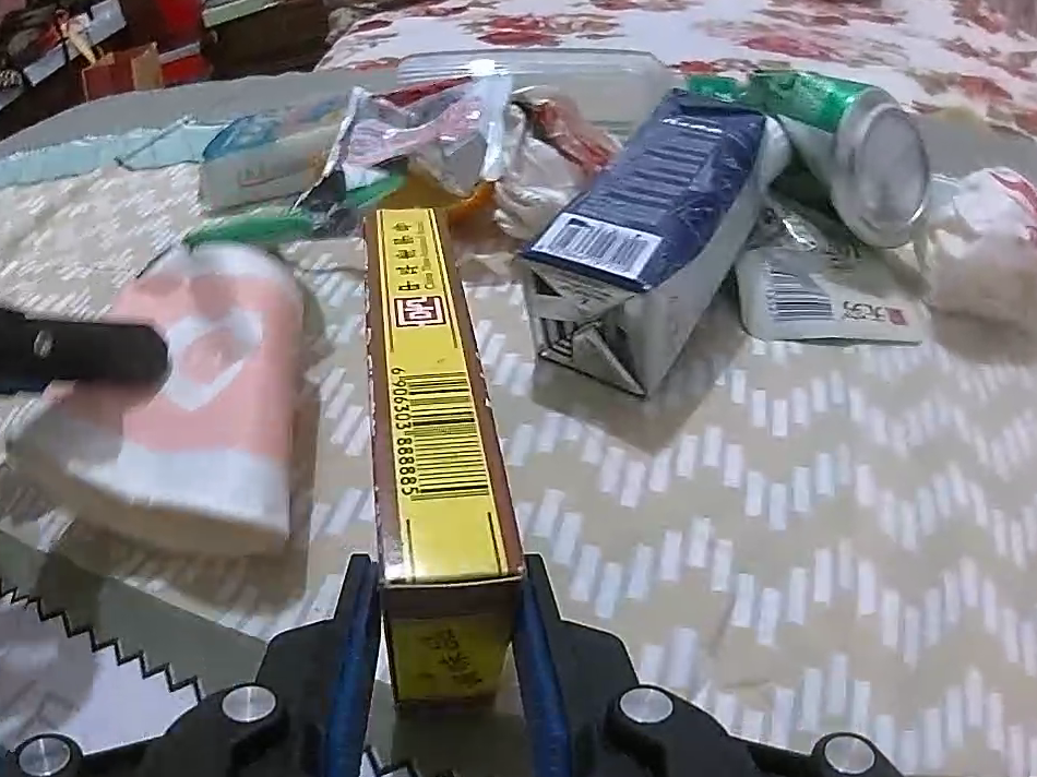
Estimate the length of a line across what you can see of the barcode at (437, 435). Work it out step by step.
Physical size: about 1.6 cm
Edges: (393, 439), (478, 432)
Apparent size = sqrt((478 - 393)^2 + (439 - 432)^2) = 85 px
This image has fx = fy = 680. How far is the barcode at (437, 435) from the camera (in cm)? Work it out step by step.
Depth = focal length * physical size / apparent size = 680 * 1.6 / 85 = 12.8 cm
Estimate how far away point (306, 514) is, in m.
0.193
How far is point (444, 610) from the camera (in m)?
0.110
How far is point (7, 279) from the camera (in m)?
0.334
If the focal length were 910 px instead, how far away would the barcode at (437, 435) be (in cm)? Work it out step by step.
Depth = focal length * physical size / apparent size = 910 * 1.6 / 85 = 17.1 cm
